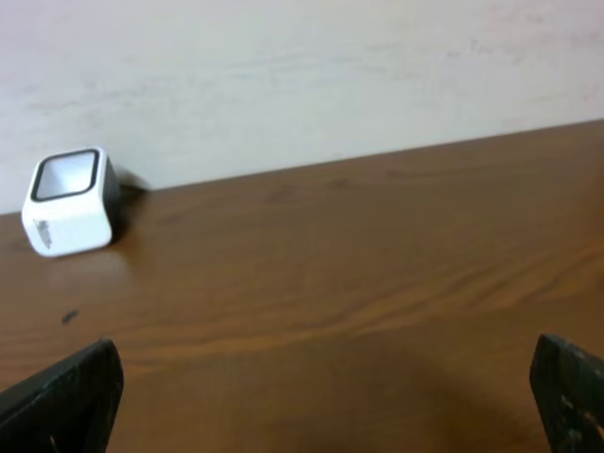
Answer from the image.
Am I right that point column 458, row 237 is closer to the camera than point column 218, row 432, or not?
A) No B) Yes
A

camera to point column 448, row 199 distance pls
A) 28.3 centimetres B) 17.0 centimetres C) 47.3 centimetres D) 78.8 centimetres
C

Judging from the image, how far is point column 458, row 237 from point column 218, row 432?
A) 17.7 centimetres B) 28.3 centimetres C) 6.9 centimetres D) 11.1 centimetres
B

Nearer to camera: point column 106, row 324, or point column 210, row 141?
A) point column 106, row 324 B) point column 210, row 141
A

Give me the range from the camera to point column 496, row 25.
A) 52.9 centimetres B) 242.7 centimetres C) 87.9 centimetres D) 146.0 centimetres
A

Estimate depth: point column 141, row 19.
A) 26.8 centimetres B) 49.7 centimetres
B

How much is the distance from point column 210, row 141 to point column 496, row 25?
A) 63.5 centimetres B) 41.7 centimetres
B

